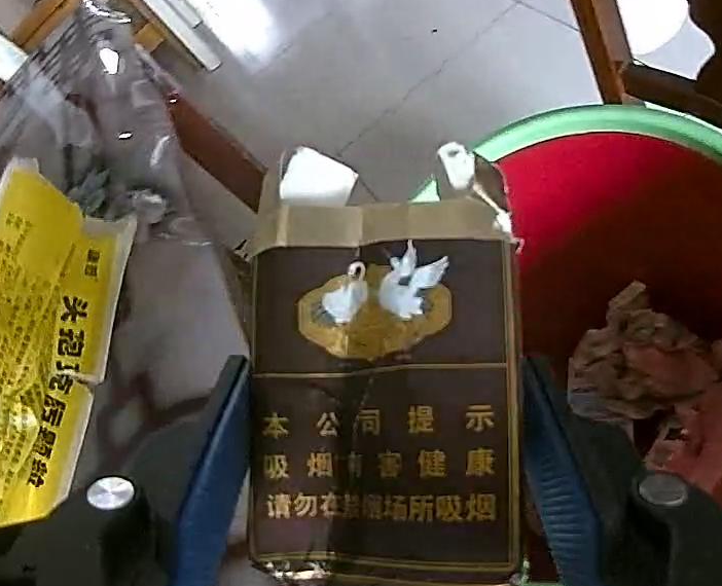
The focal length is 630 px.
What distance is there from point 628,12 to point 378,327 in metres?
0.536

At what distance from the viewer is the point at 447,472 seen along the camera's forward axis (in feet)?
0.331

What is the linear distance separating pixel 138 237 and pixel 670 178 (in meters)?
0.291

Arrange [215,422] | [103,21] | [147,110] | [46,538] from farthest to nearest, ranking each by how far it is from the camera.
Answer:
[103,21], [147,110], [215,422], [46,538]

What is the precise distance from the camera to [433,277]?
0.363 ft

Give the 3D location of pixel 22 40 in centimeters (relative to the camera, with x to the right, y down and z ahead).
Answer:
(-118.9, -83.1, 183.8)

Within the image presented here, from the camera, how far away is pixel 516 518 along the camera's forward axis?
0.098 metres

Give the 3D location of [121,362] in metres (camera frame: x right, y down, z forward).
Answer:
(-0.116, 0.036, 0.292)

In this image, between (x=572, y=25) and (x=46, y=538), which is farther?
(x=572, y=25)

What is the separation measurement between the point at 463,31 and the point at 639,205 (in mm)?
1264

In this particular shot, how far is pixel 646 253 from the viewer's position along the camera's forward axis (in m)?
0.371

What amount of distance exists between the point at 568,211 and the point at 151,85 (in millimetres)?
374

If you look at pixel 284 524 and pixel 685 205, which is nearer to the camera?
pixel 284 524

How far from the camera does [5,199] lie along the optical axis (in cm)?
14.8

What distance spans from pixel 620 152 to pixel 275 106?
1552mm

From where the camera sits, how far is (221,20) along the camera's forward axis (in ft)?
7.402

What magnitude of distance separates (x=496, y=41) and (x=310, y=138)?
52.5 cm

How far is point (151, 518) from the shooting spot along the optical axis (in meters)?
0.080

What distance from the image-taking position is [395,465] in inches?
4.03

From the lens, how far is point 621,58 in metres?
0.526

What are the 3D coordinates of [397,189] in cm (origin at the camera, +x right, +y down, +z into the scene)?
(7.7, -21.7, 131.9)

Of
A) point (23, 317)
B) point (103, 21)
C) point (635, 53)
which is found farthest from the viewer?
point (103, 21)

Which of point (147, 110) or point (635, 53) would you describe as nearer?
point (147, 110)
